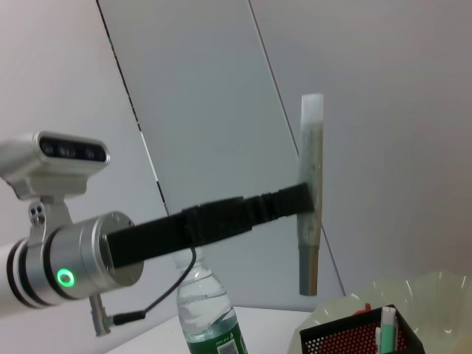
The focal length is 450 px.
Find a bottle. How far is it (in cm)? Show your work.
Position in the image: (207, 315)
Opposite edges: (179, 314), (229, 298)
Span in pixels = √((229 − 179)² + (314 − 298)²) = 52 px
Physical span ≈ 5.6 cm
Depth = focal length × physical span / span in pixels = 450 × 5.6 / 52 = 48.5 cm
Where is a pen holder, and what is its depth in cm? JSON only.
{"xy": [349, 335], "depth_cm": 33.0}
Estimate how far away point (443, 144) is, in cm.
47.4
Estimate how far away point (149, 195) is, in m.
0.93
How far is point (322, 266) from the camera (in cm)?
65.0
